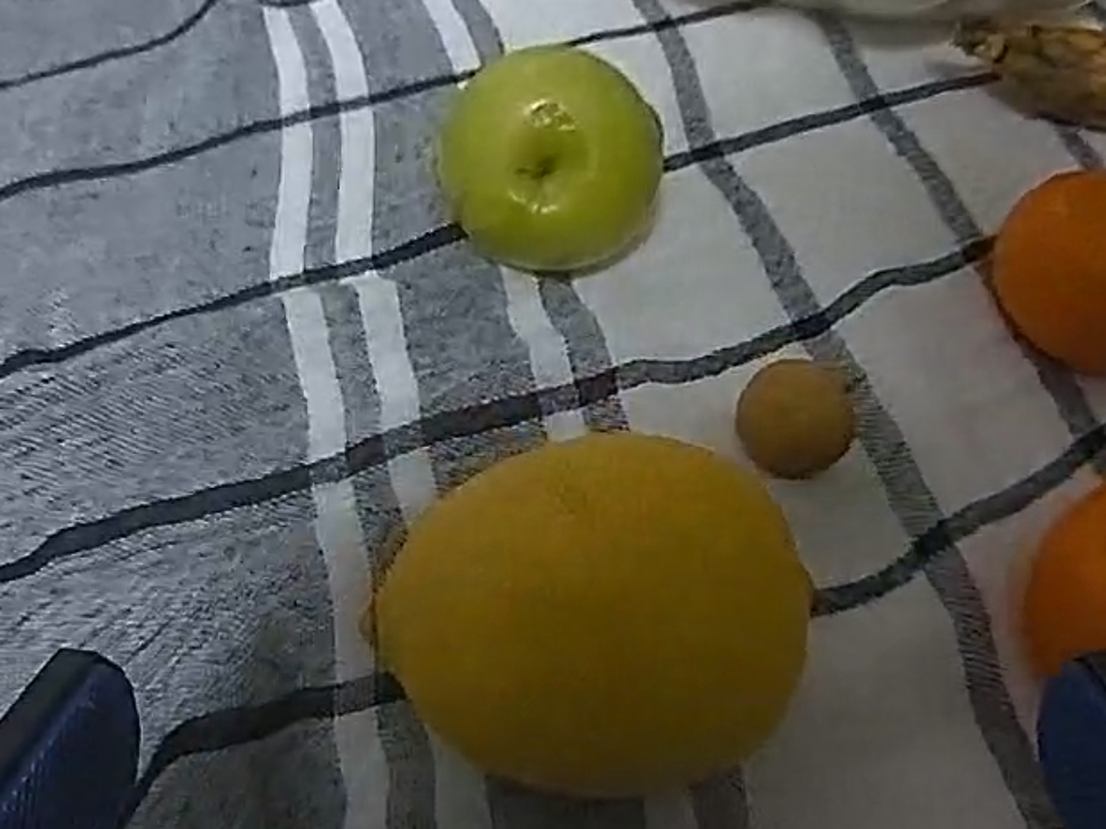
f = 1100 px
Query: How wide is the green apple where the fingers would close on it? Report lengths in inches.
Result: 2
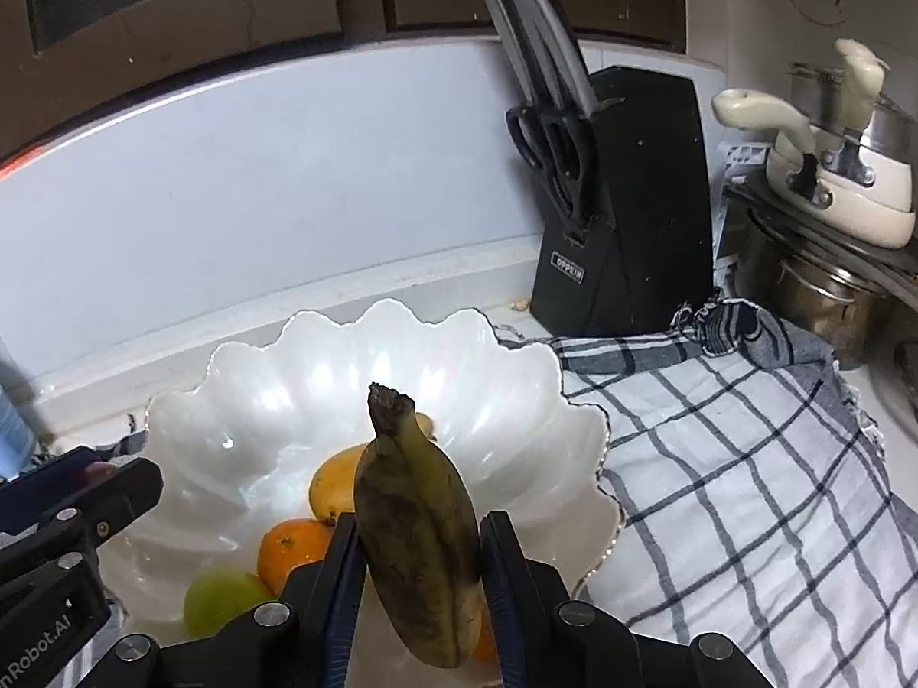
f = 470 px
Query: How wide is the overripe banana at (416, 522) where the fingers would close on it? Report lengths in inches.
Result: 1
